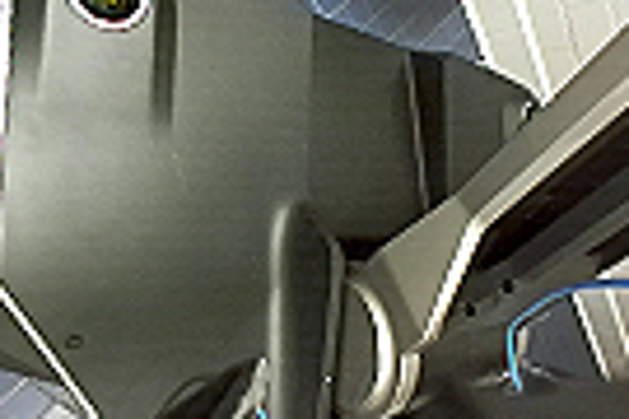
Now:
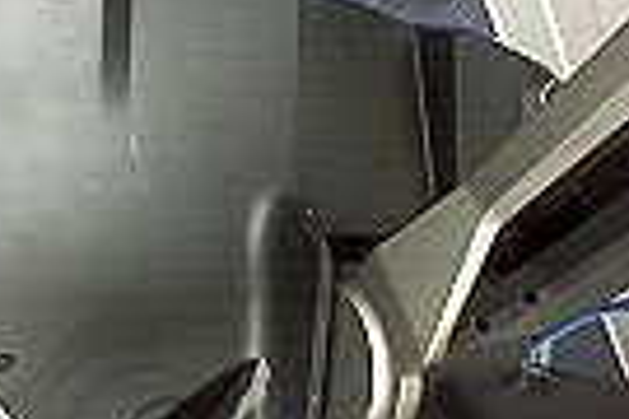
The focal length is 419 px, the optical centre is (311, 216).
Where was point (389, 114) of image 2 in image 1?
[387, 130]
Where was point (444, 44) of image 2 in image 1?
[435, 68]
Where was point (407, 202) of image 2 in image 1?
[406, 207]
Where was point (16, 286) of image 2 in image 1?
[83, 278]
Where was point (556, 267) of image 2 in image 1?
[529, 261]
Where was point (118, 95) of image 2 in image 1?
[165, 117]
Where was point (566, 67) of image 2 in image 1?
[547, 89]
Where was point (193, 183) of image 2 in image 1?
[224, 192]
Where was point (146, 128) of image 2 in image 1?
[187, 144]
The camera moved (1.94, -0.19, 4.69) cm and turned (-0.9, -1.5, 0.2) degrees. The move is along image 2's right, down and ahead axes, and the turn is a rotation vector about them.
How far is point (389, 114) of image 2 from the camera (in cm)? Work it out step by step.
In image 1: (387, 130)
Lens distortion: small
With the camera's turn undone = (387, 130) rotated by (0.9, 1.5, -0.2) degrees = (398, 122)
Shift in x = 398 - 389 = 9 px, too small to triangulate
Estimated depth ≈ 42.1 cm
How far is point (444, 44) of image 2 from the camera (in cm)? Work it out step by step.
In image 1: (435, 68)
Lens distortion: small
With the camera's turn undone = (435, 68) rotated by (0.9, 1.5, -0.2) degrees = (447, 59)
Shift in y = 59 - 44 = 15 px
Pixels from centre = 59 - 216 = -157 px
Depth = (focal length * move down - pixels from centre * move ahead) / shift = (419 * (-0.19) - (-157) * 4.69) / 15 = (-79.61 - (-736.33)) / 15 = 656.72 / 15 = 43.8 cm
